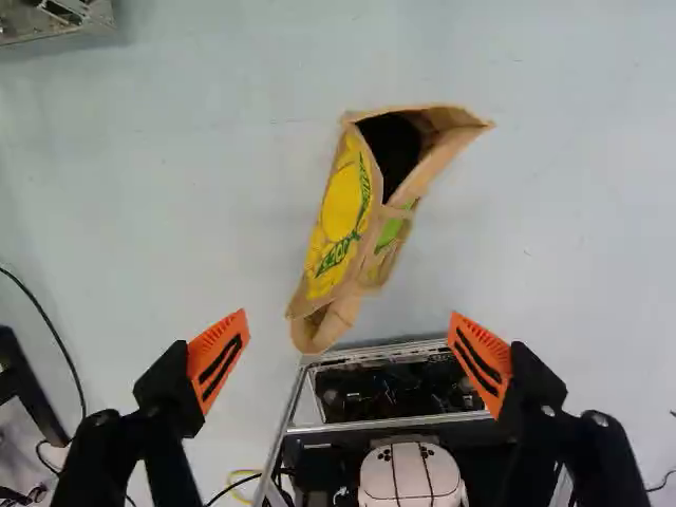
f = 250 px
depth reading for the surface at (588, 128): 55.2cm.
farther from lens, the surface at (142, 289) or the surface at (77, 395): The surface at (77, 395).
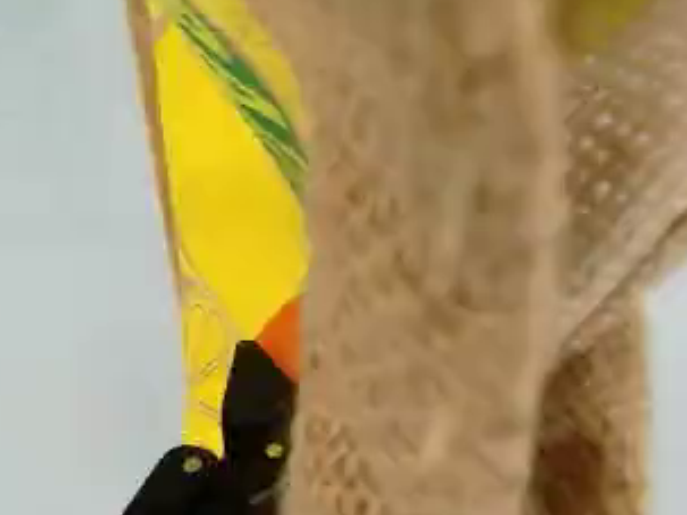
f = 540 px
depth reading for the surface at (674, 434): 90.9cm.
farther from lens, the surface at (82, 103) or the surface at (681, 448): The surface at (681, 448).
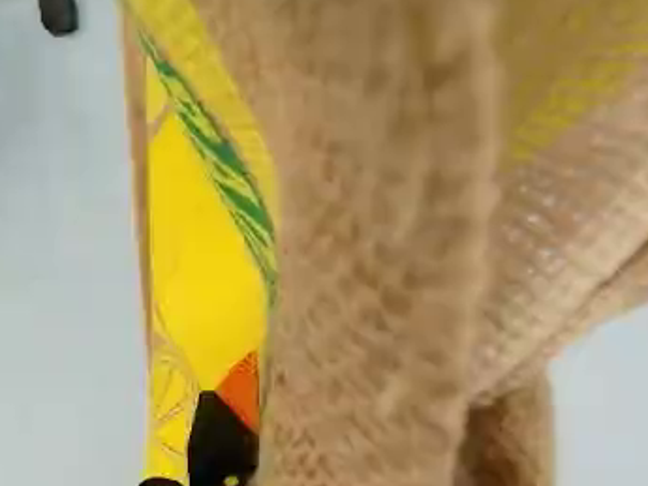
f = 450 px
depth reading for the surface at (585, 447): 94.6cm.
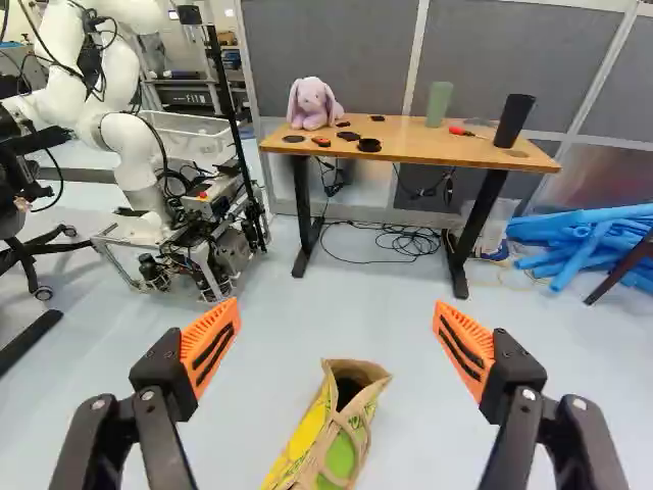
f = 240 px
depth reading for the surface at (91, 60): 57.6cm.
